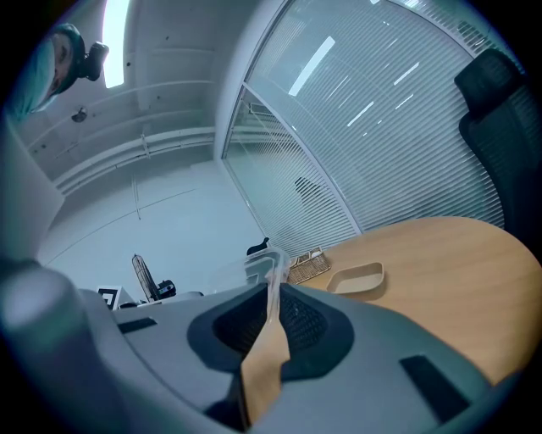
- Tell me the distance from the viewpoint to point column 244, row 226.
- Point column 244, row 226 sits about 1.75 metres away.
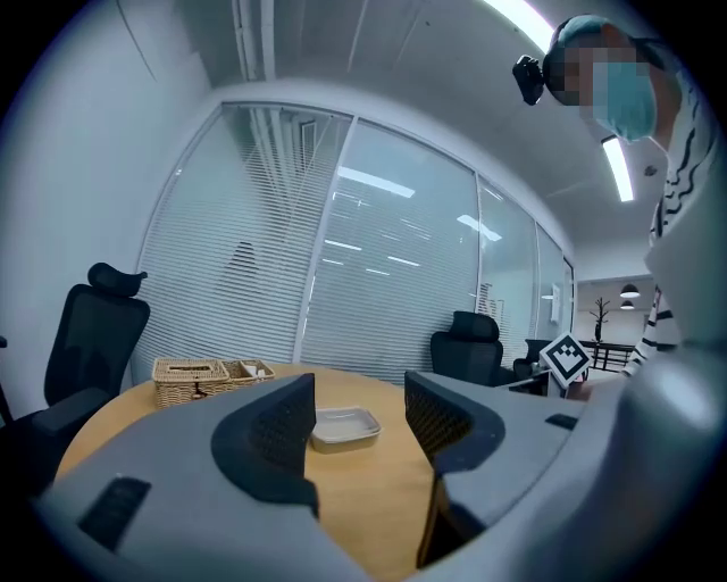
- Tell me the distance from the viewpoint to point column 379, row 300.
- Point column 379, row 300 sits about 0.95 metres away.
